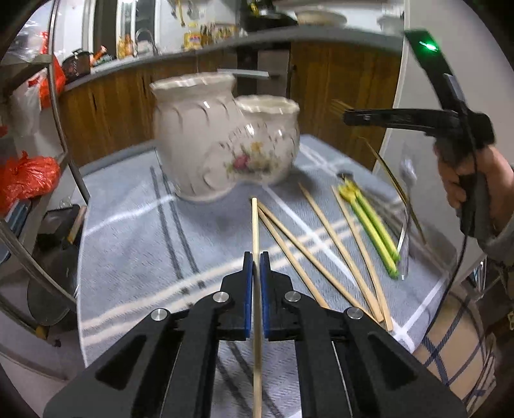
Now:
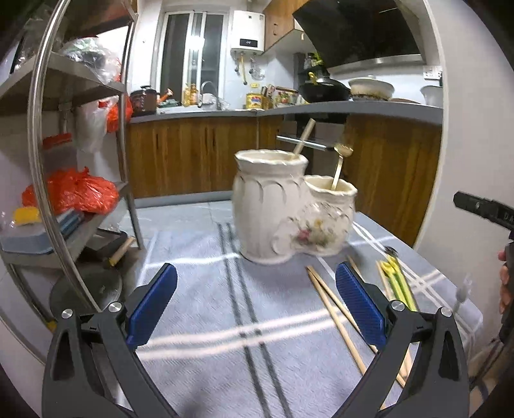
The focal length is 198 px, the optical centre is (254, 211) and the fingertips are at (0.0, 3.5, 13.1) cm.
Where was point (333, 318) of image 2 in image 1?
[286, 255]
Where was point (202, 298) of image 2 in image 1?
[139, 256]
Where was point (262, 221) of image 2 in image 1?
[187, 152]
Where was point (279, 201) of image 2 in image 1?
[203, 126]
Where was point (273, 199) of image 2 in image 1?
[196, 125]
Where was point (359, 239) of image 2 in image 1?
[310, 163]
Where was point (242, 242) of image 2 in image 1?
[176, 182]
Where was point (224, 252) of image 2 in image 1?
[158, 197]
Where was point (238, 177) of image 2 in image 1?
[155, 109]
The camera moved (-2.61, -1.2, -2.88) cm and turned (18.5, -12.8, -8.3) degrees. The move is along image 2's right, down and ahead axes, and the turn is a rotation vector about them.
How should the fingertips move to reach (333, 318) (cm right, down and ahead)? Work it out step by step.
Match in image 1: (286, 255)
Lens distortion: too large to triangulate
Depth by eye ~ 16.9 cm
Right of the camera ~ 8.0 cm
Down from the camera ~ 10.9 cm
Offset = (right, down, depth) - fingertips = (8.0, 10.9, 16.9) - (0.0, 3.5, 13.1) = (8.0, 7.4, 3.8) cm
Between the fingers? no
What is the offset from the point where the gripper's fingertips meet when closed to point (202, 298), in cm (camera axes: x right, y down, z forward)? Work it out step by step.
Match in image 1: (139, 256)
Lens distortion: too large to triangulate
Depth by eye ~ 19.1 cm
Right of the camera ~ -5.5 cm
Down from the camera ~ 9.3 cm
Offset = (right, down, depth) - fingertips = (-5.5, 9.3, 19.1) - (0.0, 3.5, 13.1) = (-5.5, 5.8, 6.0) cm
Between the fingers? no
